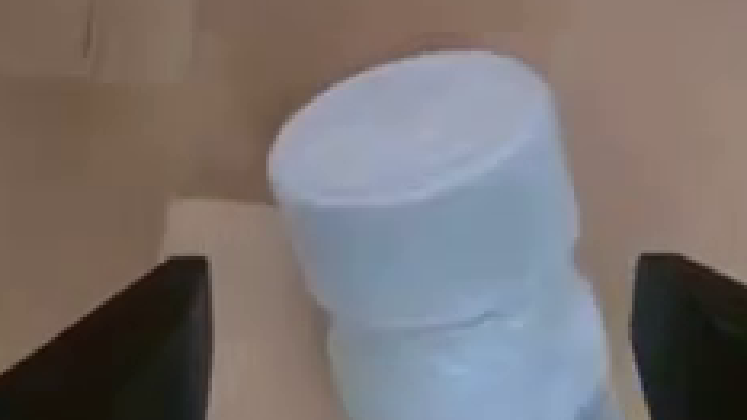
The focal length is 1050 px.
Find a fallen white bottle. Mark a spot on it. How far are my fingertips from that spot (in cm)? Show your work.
Where the fingertips would meet: at (411, 326), depth ≈ 10.9 cm
Fallen white bottle: at (450, 351), depth ≈ 11.3 cm
Forward = object depth - fingertip depth = 11.3 - 10.9 = 0.4 cm
Right of the fingertips ≈ 0.5 cm
Down from the fingertips ≈ 0.3 cm
Distance = √(forward² + right² + down²) = √(0.4² + 0.5² + 0.3²) = 0.7 cm
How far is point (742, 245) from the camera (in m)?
0.15
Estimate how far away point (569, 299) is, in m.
0.12
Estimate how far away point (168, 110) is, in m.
0.13
